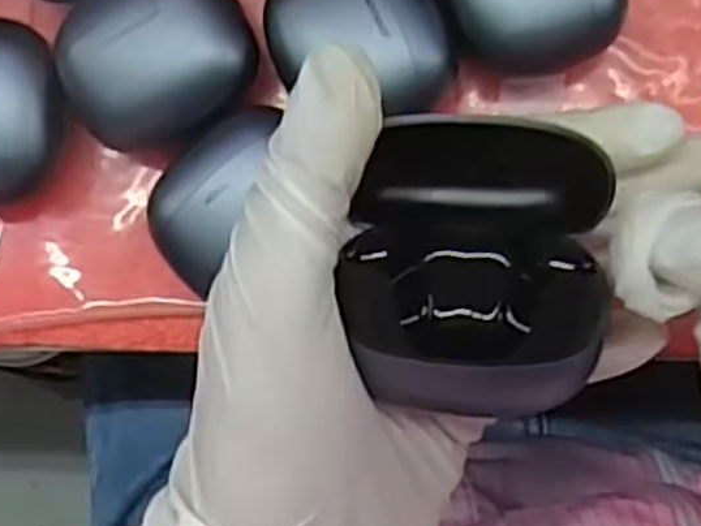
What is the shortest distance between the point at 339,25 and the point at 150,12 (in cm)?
5.4

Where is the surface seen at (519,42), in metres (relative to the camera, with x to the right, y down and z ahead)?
(0.048, -0.062, 0.256)

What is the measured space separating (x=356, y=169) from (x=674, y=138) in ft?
0.230

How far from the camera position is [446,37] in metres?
0.262

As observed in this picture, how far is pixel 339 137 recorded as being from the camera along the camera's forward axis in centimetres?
17.6

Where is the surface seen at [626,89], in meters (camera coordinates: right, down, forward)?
(0.084, -0.053, 0.276)

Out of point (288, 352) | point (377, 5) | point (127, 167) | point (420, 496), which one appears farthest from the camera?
point (127, 167)

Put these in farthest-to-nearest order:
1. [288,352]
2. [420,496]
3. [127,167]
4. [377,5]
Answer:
[127,167] → [377,5] → [420,496] → [288,352]

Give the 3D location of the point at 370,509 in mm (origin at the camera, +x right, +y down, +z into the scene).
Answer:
(4, 52, 194)

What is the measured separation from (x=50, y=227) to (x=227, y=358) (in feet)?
0.466

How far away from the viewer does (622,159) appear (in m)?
0.195

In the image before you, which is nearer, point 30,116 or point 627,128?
point 627,128

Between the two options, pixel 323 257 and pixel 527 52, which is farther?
pixel 527 52

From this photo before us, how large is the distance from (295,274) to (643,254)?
0.067 m

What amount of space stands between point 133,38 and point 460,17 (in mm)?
93

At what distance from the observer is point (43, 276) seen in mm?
295

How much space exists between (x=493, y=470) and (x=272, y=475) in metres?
0.182

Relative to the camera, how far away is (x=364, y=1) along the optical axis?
0.257 m

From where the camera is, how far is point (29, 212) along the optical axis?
298 mm

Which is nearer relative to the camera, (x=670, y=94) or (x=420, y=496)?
(x=420, y=496)

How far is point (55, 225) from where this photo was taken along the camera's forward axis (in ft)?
0.975

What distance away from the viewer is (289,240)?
17.7 cm

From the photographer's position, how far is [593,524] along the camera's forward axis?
0.212m
